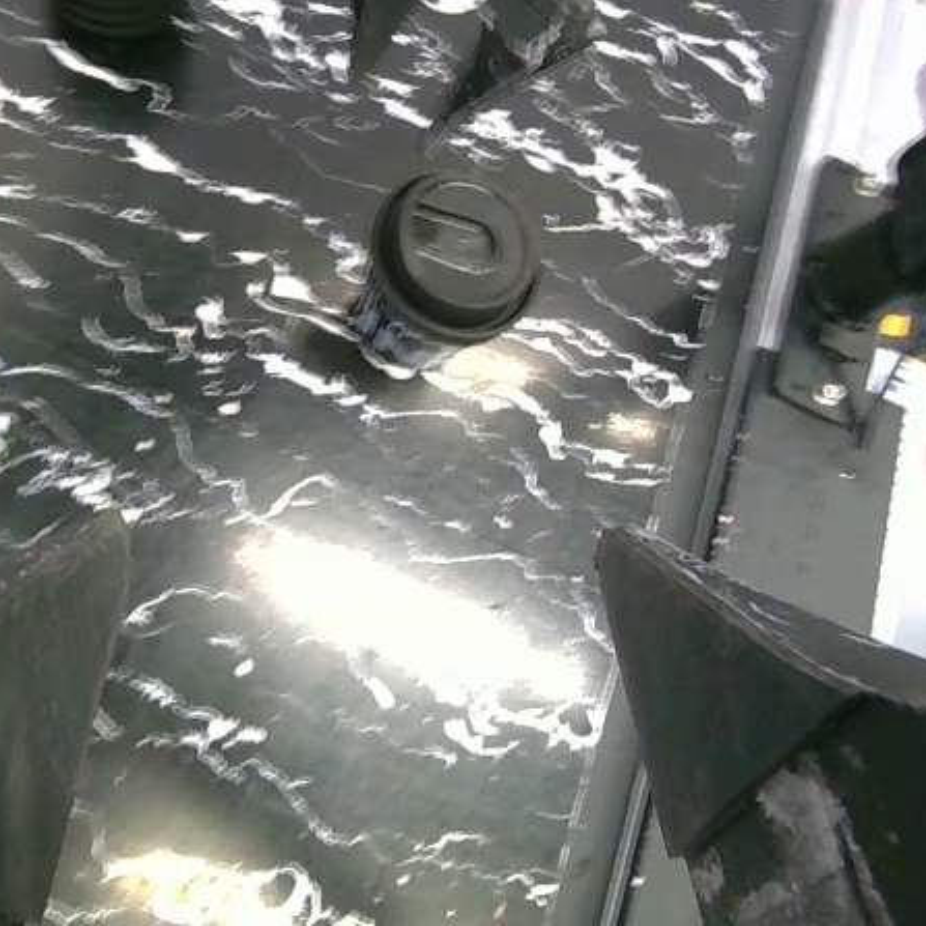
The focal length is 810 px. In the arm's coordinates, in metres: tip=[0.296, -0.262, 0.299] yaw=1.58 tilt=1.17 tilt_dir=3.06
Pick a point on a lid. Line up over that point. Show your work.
Lid: pixel (454, 243)
Where the gripper would land: (247, 628)
Offset right in the picture ≈ 0.077 m
Offset up in the picture ≈ 0.171 m
Picture right, in the arm's axes = (cos(yaw), sin(yaw)) = (cos(1.58), sin(1.58)) = (-0.009, 1.000)
Picture up, in the arm's axes = (-sin(yaw), cos(yaw)) = (-1.000, -0.009)
Move = offset right · picture right + offset up · picture up = 0.077 · (-0.009, 1.000) + 0.171 · (-1.000, -0.009) = (-0.172, 0.075) m
New position = tip + move = (0.296, -0.262) + (-0.172, 0.075) = (0.124, -0.187) m
Distance to move = √((-0.172)² + 0.075²) = 0.188 m
Lined up before the move (within 0.02 m)? 0.188 ≥ 0.02, so no
